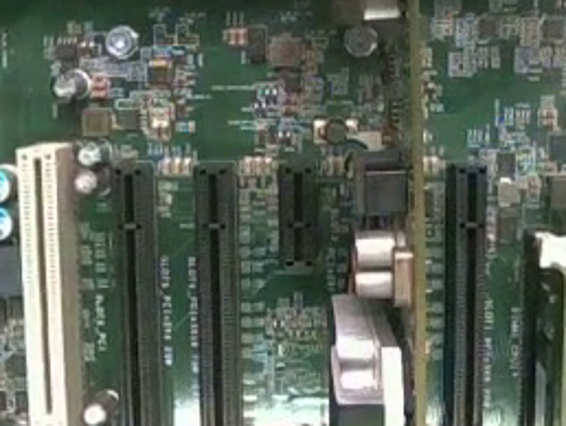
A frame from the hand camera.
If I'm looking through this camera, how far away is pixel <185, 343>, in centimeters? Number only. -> 22.6
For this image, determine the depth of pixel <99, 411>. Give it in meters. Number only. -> 0.226
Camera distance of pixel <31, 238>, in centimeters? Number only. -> 21.2
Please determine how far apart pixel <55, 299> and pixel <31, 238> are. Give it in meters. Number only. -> 0.016
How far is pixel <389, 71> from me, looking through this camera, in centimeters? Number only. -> 21.2
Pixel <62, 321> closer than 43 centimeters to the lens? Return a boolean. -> true
